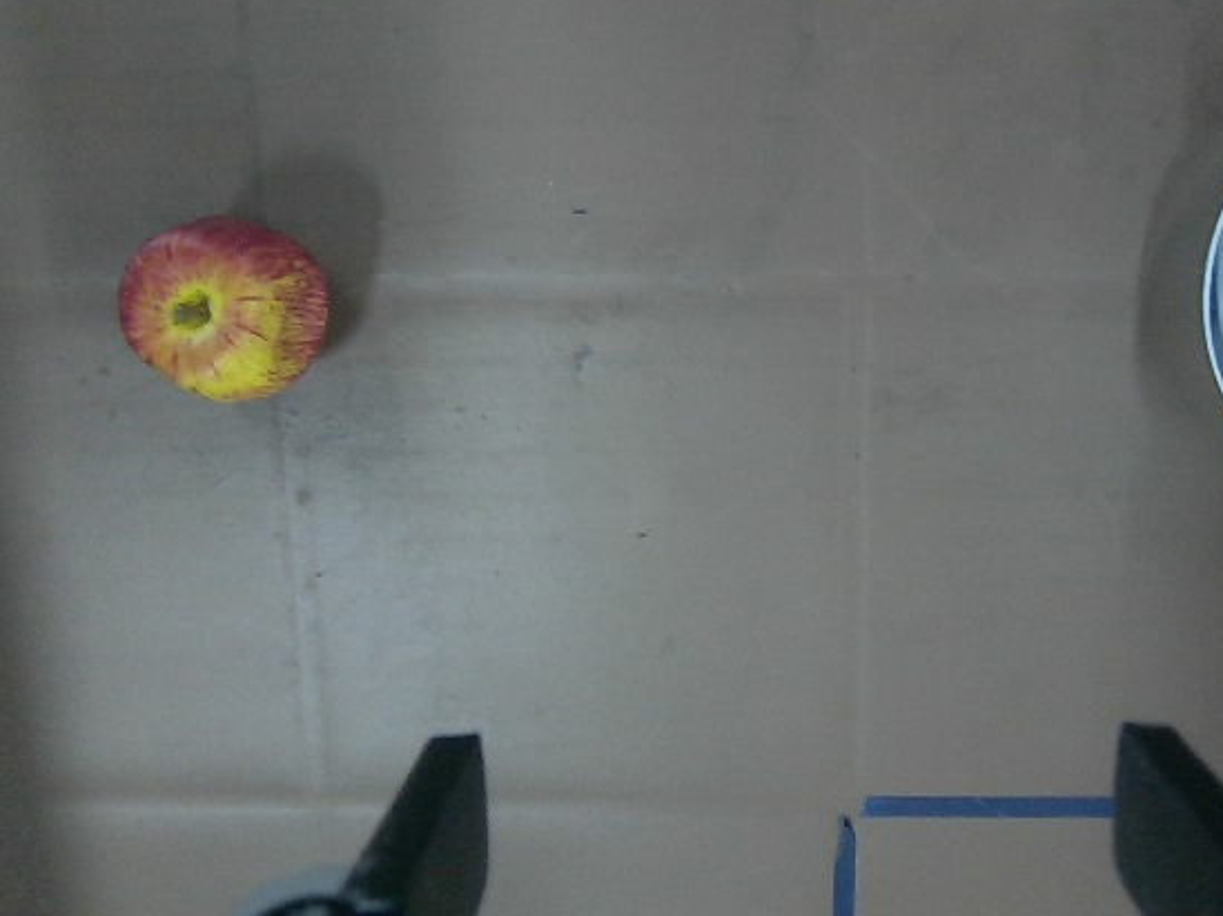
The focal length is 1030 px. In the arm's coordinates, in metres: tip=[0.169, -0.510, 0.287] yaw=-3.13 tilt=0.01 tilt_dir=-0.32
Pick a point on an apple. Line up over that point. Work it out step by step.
Apple: at (226, 297)
Where the gripper would land: (759, 452)
Offset right in the picture ≈ -0.194 m
Offset up in the picture ≈ 0.071 m
Picture right, in the arm's axes = (cos(yaw), sin(yaw)) = (cos(-3.13), sin(-3.13)) = (-1.000, -0.012)
Picture up, in the arm's axes = (-sin(yaw), cos(yaw)) = (0.012, -1.000)
Move = offset right × picture right + offset up × picture up = -0.194 × (-1.000, -0.012) + 0.071 × (0.012, -1.000) = (0.195, -0.069) m
Target = tip + move = (0.169, -0.510) + (0.195, -0.069) = (0.364, -0.579) m
Length of the move = √(0.195² + (-0.069)²) = 0.207 m
Already lined up (within 0.02 m)? 0.207 ≥ 0.02, so no
